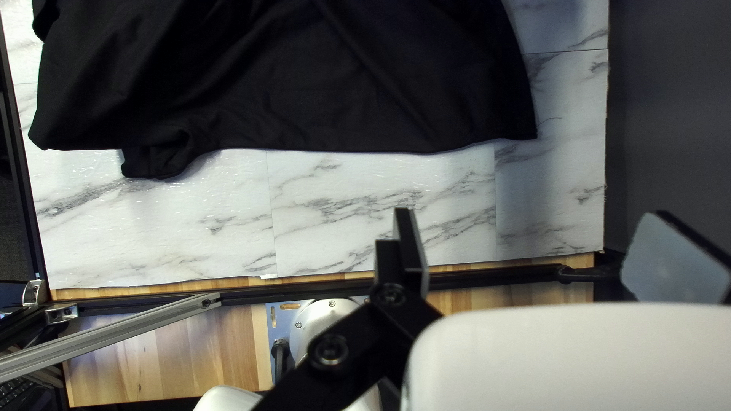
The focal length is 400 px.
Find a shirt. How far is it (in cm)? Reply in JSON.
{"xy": [305, 83], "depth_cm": 52.1}
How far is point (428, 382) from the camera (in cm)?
6.4
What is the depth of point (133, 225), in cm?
54.1
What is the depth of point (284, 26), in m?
0.510
